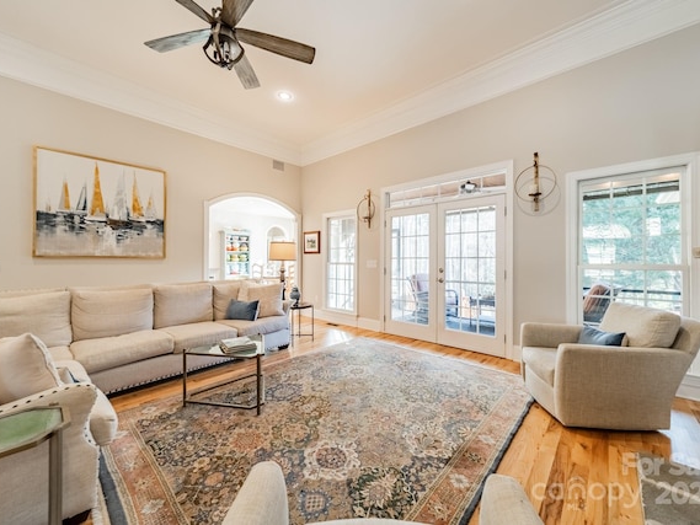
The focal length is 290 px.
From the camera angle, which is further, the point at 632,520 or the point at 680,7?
the point at 680,7

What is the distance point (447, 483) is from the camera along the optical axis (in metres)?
1.56

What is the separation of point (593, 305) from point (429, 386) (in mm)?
1922

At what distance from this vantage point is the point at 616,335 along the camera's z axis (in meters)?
2.09

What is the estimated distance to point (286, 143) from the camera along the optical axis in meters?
5.62

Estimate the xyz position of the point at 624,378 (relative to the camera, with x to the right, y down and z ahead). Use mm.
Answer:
(1849, 776, 1924)

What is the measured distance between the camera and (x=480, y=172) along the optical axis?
145 inches

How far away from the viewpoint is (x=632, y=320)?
2.16 metres

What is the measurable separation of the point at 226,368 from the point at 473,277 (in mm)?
3182

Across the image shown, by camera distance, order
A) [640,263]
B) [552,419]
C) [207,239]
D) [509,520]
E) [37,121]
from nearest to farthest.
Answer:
[509,520] → [552,419] → [640,263] → [37,121] → [207,239]

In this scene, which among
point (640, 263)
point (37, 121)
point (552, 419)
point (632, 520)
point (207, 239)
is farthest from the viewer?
point (207, 239)

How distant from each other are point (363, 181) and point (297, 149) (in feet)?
5.80

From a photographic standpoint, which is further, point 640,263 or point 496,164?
point 496,164

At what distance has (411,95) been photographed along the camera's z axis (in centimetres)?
409

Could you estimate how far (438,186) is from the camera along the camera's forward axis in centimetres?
415

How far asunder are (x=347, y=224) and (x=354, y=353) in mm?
2561

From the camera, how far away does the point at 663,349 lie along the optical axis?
6.21 feet

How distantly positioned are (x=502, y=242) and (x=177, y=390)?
3818mm

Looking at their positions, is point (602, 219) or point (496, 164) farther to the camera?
point (496, 164)

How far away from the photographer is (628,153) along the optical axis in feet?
8.89

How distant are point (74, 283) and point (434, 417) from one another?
14.1 ft

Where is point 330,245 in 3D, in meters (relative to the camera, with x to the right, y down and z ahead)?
(-0.37, -0.34, 5.71)

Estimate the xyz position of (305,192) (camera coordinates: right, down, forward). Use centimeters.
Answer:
(-89, -144, 598)
